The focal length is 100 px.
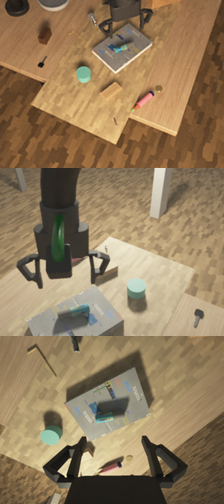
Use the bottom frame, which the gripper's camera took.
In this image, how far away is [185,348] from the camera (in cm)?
22.8

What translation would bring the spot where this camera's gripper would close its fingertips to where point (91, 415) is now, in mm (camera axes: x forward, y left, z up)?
(82, 54, 43)

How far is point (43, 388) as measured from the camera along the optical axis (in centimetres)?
24.3

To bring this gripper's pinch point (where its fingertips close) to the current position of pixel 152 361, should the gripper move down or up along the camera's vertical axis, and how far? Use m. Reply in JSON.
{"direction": "up", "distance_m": 0.167}

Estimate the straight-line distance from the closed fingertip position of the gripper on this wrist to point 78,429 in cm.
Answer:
15.3

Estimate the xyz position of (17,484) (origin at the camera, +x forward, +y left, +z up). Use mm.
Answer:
(1317, 1205, -822)

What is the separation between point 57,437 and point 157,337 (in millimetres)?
328

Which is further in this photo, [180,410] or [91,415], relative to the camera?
[180,410]

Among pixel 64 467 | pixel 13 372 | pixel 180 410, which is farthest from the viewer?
pixel 64 467

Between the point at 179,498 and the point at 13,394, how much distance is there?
2.42 m

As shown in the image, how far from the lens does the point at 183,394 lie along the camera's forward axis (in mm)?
272

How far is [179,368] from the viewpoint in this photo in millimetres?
245

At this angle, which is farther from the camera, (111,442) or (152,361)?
(111,442)

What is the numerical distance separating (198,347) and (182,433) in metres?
0.23

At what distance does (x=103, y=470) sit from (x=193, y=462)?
1.56 m

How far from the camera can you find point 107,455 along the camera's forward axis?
343 mm

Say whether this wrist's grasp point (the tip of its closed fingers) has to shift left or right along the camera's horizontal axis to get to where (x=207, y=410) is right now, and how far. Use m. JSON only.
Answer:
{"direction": "right", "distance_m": 0.271}

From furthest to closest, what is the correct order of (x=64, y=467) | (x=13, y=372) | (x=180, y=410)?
(x=64, y=467) → (x=180, y=410) → (x=13, y=372)

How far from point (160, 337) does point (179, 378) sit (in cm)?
10.1

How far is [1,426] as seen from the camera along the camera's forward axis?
978 mm

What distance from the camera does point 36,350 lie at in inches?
8.24

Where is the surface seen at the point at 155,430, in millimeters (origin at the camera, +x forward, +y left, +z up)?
(315, -134, -33)

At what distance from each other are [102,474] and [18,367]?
1.279 feet

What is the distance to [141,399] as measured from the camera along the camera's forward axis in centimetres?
25.1

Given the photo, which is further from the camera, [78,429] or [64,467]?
[64,467]

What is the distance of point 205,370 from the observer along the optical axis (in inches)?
9.86

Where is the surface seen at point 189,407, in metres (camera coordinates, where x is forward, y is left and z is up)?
(0.290, -0.218, 0.036)
